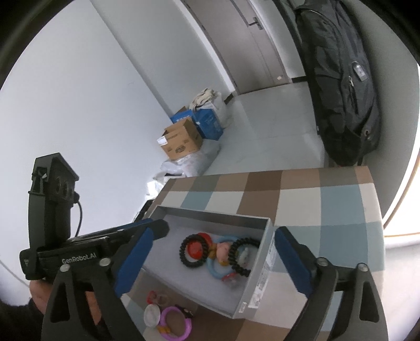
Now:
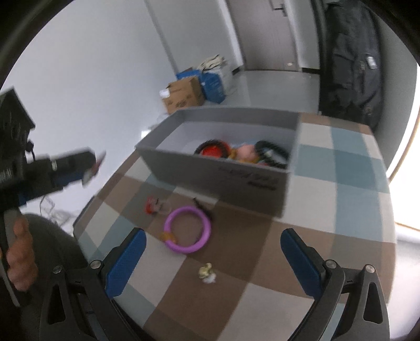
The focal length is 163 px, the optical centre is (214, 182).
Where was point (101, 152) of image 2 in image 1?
[112, 209]
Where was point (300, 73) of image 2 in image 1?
[292, 84]
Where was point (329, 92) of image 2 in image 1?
[320, 118]
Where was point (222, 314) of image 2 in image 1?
out of view
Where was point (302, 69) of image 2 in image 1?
[292, 80]
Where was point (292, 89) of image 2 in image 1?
[287, 105]
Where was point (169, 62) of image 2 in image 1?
[160, 106]
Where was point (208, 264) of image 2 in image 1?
out of view
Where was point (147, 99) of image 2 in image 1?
[147, 149]
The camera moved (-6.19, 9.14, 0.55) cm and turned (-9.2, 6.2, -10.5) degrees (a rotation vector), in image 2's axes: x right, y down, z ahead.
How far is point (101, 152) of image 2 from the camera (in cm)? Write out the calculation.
Match in image 1: (112, 209)
Lens distortion: too large to triangulate
Estimated depth ≈ 83.4 cm
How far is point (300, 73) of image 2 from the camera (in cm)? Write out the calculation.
Match in image 1: (292, 84)
Lens distortion: too large to triangulate
Estimated depth ≈ 162.2 cm
